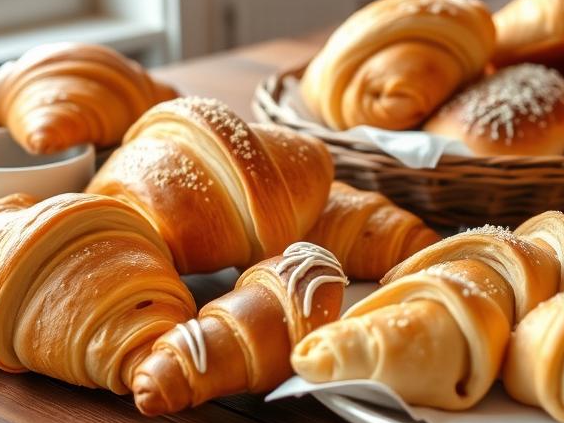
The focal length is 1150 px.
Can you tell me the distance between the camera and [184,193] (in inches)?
31.5

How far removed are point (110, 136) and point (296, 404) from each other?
406 mm

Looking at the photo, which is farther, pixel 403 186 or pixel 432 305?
pixel 403 186

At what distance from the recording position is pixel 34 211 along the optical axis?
0.71 meters

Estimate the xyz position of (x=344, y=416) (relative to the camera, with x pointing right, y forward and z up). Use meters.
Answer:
(0.03, 0.62, -0.11)

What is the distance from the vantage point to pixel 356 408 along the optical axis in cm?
61

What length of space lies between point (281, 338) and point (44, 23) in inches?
76.4

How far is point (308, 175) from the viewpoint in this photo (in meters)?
0.83

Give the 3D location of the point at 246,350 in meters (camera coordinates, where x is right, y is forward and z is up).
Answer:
(-0.02, 0.65, -0.08)

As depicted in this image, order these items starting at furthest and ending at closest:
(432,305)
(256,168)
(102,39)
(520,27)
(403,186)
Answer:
1. (102,39)
2. (520,27)
3. (403,186)
4. (256,168)
5. (432,305)

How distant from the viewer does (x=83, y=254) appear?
69 cm

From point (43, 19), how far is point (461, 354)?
6.65 ft

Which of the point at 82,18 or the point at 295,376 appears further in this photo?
the point at 82,18

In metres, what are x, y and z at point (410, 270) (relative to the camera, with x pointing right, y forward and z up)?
(0.08, 0.69, -0.04)

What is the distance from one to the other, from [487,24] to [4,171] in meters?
0.47

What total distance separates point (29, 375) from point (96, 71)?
1.26ft

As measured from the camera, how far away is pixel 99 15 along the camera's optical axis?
8.47 ft

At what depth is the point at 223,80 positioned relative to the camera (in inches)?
58.4

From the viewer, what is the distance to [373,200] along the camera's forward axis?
876mm

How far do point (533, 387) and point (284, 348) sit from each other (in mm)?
143

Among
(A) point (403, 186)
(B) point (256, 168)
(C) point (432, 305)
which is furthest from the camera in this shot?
(A) point (403, 186)

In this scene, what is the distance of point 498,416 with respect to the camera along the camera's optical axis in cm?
60

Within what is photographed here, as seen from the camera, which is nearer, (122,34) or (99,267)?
(99,267)
